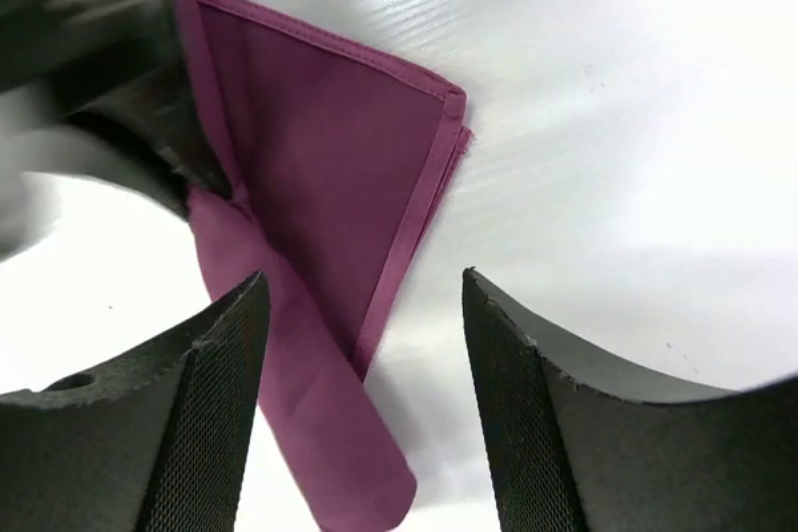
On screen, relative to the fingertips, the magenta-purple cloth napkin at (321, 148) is higher.
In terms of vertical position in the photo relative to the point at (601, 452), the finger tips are further up.
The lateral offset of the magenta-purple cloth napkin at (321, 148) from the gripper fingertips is 17 mm to the left.
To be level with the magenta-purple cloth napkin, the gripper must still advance 77 mm.
